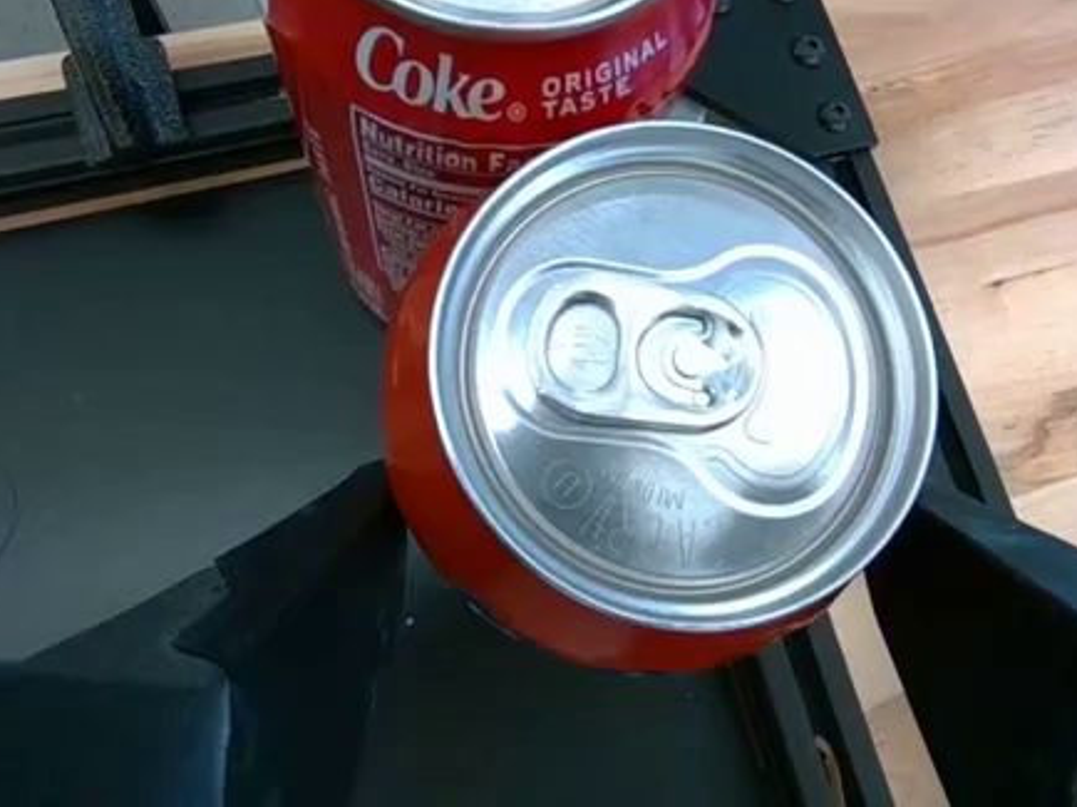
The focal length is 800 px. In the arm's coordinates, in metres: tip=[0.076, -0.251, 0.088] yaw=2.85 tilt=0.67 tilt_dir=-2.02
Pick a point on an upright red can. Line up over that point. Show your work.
Upright red can: at (666, 386)
Going straight down, the gripper lands at: (623, 499)
Error right in the image: about -0.002 m
Error up in the image: about 0.007 m
Image right, in the arm's axes = (cos(yaw), sin(yaw)) = (cos(2.85), sin(2.85)) = (-0.958, 0.287)
Image up, in the arm's axes = (-sin(yaw), cos(yaw)) = (-0.287, -0.958)
Move = error right * image right + error up * image up = -0.002 * (-0.958, 0.287) + 0.007 * (-0.287, -0.958) = (0.000, -0.007) m
New position = tip + move = (0.076, -0.251) + (0.000, -0.007) = (0.076, -0.258) m
Distance to move = sqrt(0.000^2 + (-0.007)^2) = 0.007 m
Lined up already (within 0.02 m)? 0.007 < 0.02, so yes
